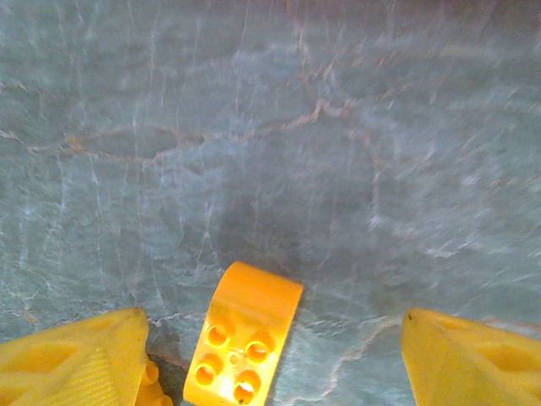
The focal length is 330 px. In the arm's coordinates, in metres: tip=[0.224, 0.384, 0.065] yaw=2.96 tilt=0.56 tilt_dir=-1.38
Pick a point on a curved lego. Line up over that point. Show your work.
Curved lego: pixel (243, 343)
Where the gripper would land: (296, 295)
Gap right in the image ≈ -0.019 m
Gap up in the image ≈ -0.018 m
Image right, in the arm's axes = (cos(yaw), sin(yaw)) = (cos(2.96), sin(2.96)) = (-0.984, 0.181)
Image up, in the arm's axes = (-sin(yaw), cos(yaw)) = (-0.181, -0.984)
Move = gap right · image right + gap up · image up = -0.019 · (-0.984, 0.181) + (-0.018) · (-0.181, -0.984) = (0.022, 0.014) m
Target = tip + move = (0.224, 0.384) + (0.022, 0.014) = (0.246, 0.398) m
Length of the move = √(0.022² + 0.014²) = 0.026 m
Lined up before the move (within 0.02 m)? 0.026 ≥ 0.02, so no
